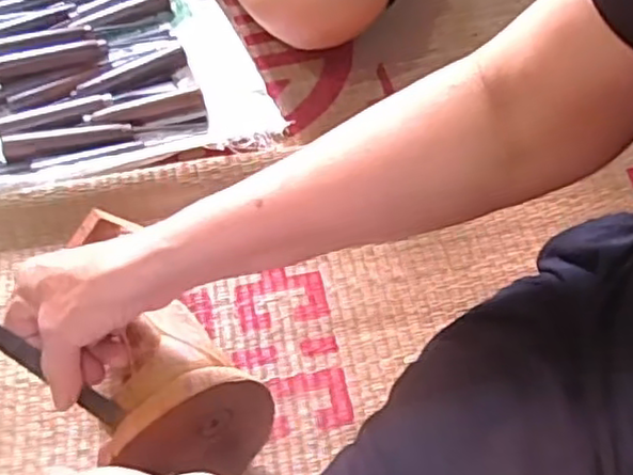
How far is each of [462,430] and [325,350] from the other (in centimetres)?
20.7

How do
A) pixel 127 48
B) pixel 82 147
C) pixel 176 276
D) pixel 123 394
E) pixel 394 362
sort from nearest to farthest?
pixel 176 276
pixel 123 394
pixel 394 362
pixel 82 147
pixel 127 48

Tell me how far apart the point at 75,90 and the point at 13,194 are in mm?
139

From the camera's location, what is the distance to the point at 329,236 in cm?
39.4

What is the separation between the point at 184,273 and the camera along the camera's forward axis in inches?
15.46

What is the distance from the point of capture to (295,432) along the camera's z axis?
0.52 meters

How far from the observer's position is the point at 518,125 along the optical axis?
34.4cm

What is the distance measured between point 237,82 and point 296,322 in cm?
26.3

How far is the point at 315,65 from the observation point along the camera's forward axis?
72.2 centimetres

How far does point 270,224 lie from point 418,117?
0.10m

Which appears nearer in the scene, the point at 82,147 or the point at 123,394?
the point at 123,394

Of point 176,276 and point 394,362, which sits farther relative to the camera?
point 394,362

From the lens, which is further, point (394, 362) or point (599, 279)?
point (394, 362)

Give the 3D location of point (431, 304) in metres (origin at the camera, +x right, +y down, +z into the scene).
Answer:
(0.090, 0.053, 0.578)

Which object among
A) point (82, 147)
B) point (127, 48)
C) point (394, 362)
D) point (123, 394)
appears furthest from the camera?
point (127, 48)

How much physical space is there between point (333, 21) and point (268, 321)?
255 millimetres

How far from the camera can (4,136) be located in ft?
2.09

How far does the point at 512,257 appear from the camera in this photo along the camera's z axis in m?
0.60

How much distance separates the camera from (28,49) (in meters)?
0.67

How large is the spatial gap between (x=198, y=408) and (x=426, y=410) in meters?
0.14

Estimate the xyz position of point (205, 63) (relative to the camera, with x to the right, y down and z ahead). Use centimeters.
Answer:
(-11.2, -17.4, 70.6)

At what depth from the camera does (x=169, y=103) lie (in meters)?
0.68

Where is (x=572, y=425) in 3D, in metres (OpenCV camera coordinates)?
(0.122, 0.090, 0.359)
